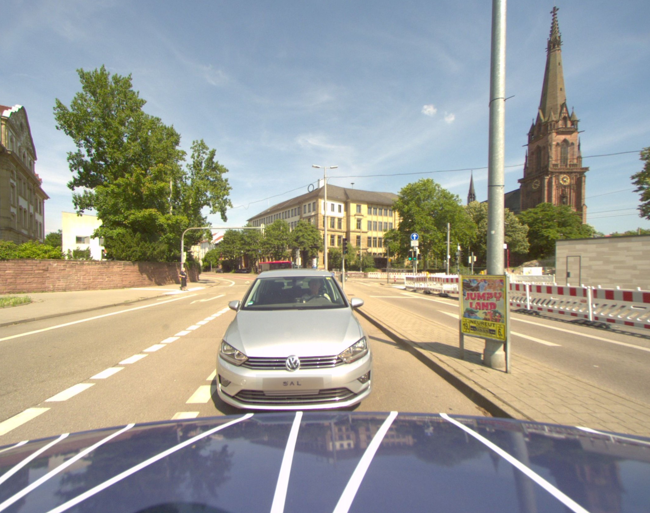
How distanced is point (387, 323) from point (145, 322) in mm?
7839

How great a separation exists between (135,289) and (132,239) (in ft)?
14.6

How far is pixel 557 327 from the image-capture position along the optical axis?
345 inches

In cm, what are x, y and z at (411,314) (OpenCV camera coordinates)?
(297, 206, 1004)

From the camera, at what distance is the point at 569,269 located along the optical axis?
535 inches

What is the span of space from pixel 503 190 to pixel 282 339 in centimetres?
340

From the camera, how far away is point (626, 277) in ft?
40.3

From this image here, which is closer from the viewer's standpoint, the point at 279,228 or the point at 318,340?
the point at 318,340

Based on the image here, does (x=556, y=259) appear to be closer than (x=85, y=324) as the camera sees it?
No

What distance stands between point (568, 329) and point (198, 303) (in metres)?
14.7

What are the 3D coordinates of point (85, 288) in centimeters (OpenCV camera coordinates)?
(-1772, 238, 1900)

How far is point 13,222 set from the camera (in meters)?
30.7

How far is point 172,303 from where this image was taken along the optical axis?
14.4 metres

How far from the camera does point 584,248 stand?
1327 centimetres

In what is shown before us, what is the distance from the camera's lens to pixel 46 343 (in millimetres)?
6279

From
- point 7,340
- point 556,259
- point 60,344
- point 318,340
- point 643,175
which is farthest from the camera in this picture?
point 643,175

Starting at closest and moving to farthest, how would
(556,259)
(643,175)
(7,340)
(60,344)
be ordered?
(60,344) < (7,340) < (556,259) < (643,175)

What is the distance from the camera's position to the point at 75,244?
62887mm

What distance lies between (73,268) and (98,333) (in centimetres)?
1608

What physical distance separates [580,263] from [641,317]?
2.74 m

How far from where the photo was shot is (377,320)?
8193mm

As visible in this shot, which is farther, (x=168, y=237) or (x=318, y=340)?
(x=168, y=237)

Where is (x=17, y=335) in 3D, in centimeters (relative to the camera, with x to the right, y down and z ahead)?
(-879, 223, 710)
